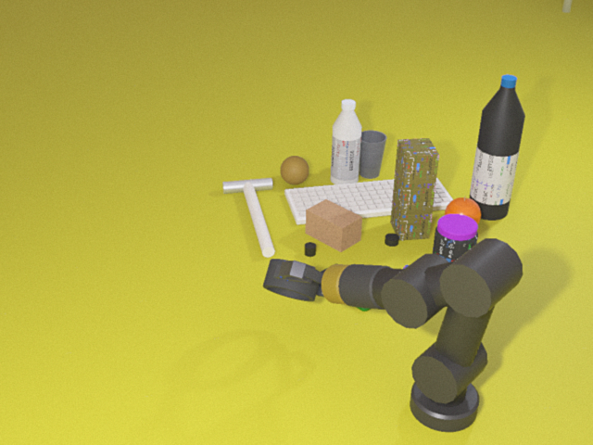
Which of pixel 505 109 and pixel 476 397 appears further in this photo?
pixel 505 109

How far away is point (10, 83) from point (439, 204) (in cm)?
130.0

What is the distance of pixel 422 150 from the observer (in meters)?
1.659

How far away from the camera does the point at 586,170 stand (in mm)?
2019

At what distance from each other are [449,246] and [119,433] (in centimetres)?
69.6

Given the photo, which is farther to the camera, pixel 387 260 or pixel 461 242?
pixel 387 260

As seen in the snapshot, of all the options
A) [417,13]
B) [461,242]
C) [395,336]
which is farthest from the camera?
[417,13]

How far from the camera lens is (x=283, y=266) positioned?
4.514 feet

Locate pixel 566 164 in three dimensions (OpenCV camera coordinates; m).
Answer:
(0.654, -0.140, 2.041)

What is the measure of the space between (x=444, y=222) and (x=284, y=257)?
32.3 cm

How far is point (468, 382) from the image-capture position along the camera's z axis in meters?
1.260

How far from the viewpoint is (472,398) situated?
4.300ft

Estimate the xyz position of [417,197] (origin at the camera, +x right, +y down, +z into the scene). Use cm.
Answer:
(24.3, -5.1, 169.3)

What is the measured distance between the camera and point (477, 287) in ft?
3.712

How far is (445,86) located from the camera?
2.430 m

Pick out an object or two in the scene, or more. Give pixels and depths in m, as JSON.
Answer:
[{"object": "box", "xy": [414, 188], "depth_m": 1.682}, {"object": "bottle", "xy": [346, 146], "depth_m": 1.877}]

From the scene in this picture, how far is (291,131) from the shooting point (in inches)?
85.37

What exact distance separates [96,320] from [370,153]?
2.446 feet
